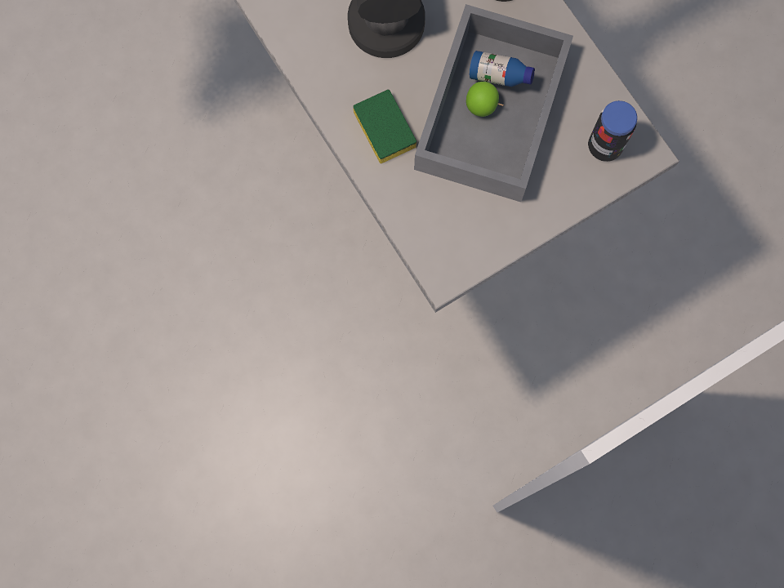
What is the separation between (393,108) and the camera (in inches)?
80.60

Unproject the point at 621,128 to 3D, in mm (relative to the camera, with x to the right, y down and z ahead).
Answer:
(385, -278, 1923)

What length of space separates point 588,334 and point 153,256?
3.708 feet

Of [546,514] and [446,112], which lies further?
[546,514]

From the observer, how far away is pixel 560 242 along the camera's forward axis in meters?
2.951

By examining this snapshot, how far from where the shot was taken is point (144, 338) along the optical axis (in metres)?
2.893

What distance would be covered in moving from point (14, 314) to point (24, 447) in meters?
0.341

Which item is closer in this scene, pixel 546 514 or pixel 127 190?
pixel 546 514

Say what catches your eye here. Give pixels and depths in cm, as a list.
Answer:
- sponge (385,126): 203.9 cm
- bottle (500,69): 201.3 cm

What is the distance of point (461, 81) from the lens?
2.088 m

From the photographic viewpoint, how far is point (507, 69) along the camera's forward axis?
6.594 ft

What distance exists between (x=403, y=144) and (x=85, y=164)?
1275 mm

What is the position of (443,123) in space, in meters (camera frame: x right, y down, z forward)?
(0.094, -0.308, 2.069)

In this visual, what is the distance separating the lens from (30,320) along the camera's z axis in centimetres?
290.5

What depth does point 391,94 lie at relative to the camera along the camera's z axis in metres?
2.054

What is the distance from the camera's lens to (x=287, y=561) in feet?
9.073

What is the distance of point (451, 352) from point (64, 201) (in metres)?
1.079

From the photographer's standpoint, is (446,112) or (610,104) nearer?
(610,104)
